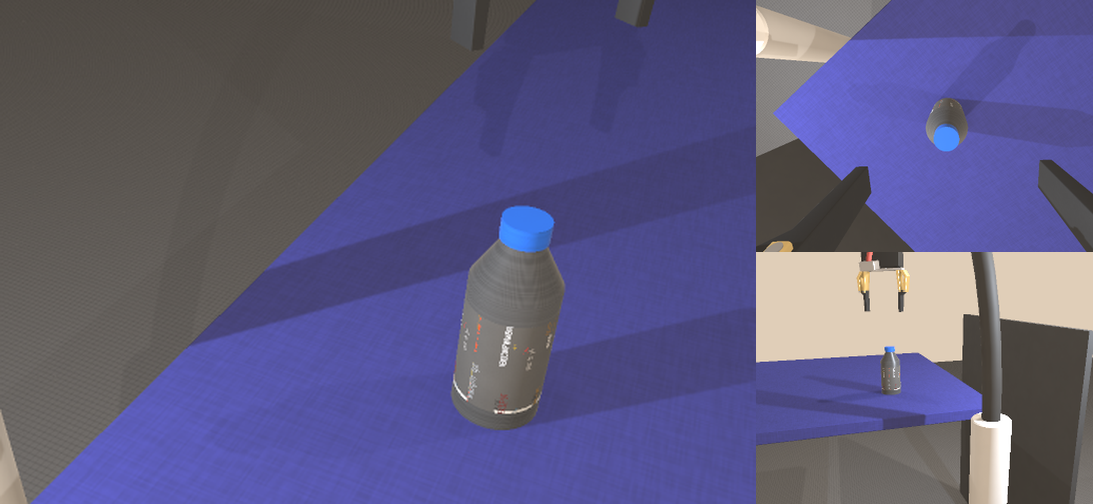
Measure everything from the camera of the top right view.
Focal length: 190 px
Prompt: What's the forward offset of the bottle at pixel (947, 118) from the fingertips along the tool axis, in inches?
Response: About 5.1 in along the axis.

